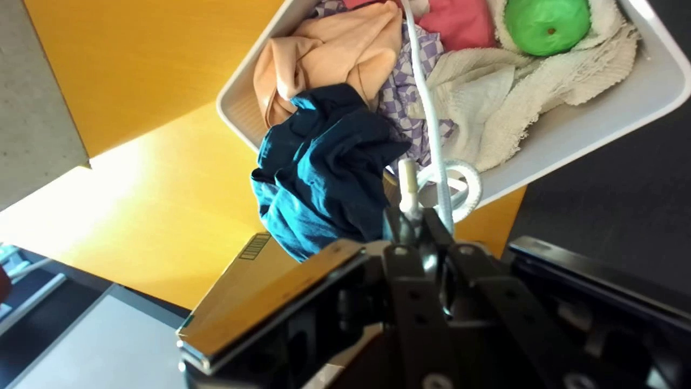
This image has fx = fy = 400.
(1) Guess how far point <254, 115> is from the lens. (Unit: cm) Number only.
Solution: 46.9
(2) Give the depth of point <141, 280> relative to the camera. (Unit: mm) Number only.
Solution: 1102
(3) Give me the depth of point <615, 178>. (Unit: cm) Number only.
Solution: 96.6
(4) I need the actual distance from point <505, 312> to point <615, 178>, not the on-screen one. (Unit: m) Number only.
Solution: 1.073
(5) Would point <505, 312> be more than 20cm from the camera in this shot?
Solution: No.
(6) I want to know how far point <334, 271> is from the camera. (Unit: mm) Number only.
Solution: 115
